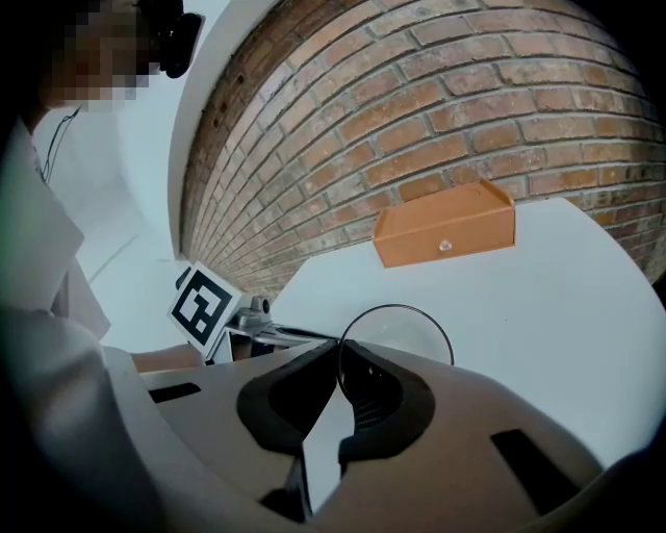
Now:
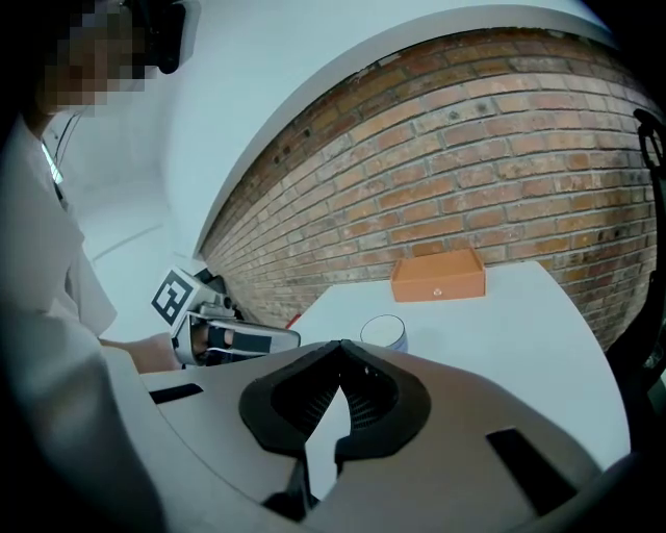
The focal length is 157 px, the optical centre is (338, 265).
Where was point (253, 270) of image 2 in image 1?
[229, 257]
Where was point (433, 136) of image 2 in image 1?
[400, 37]
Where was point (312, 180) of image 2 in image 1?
[256, 131]
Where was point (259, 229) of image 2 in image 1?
[220, 210]
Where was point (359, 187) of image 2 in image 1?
[312, 121]
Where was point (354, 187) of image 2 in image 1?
[305, 123]
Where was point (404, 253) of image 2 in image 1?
[389, 199]
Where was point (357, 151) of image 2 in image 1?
[301, 77]
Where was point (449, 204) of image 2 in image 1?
[441, 119]
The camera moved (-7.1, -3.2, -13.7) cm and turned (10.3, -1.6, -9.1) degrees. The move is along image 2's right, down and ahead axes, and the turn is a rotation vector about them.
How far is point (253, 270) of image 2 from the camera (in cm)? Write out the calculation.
Same point in image 1: (229, 257)
Lens distortion: too large to triangulate
Depth by eye: about 113.9 cm
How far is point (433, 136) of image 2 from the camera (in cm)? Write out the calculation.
Same point in image 1: (400, 37)
Lens distortion: too large to triangulate
Depth by eye: about 31.4 cm
